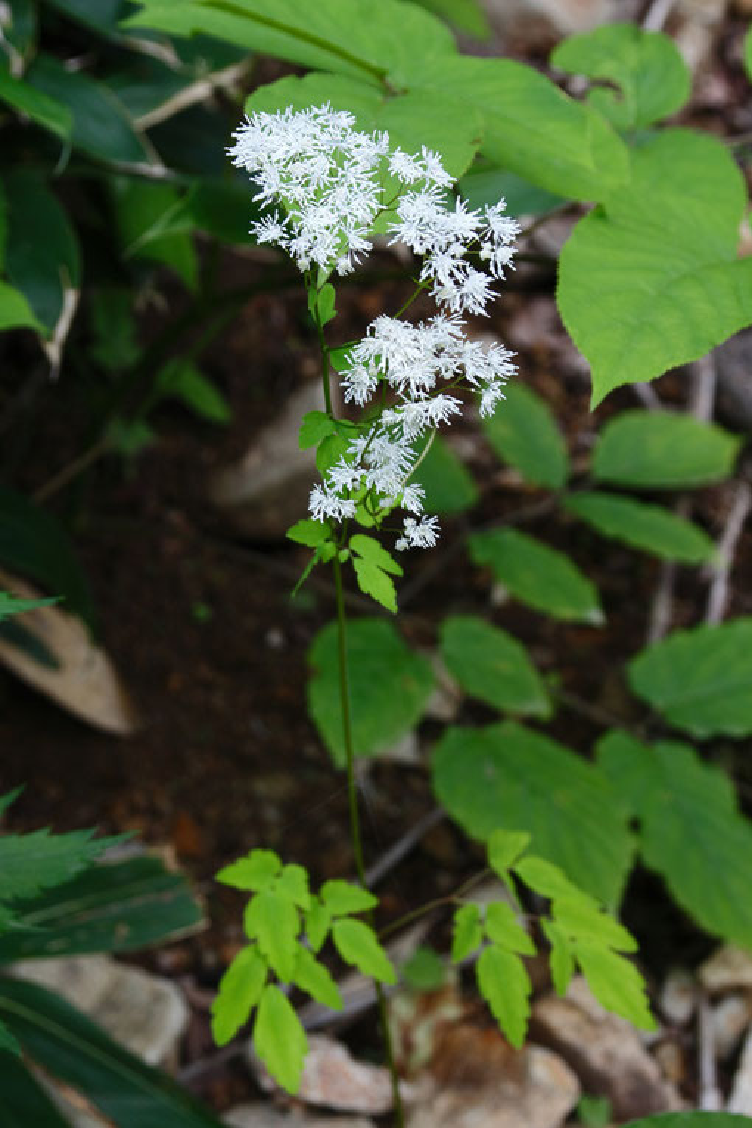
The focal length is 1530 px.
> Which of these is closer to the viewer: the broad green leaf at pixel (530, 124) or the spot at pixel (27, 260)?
The broad green leaf at pixel (530, 124).
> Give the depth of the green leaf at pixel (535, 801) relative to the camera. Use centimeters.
68.4 cm.
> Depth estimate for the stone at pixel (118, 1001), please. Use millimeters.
689 mm.
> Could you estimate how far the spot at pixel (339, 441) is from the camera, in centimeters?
43.8 cm.
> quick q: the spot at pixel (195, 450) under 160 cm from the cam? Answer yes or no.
Yes.
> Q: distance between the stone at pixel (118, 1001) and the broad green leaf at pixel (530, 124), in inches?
16.6 in.
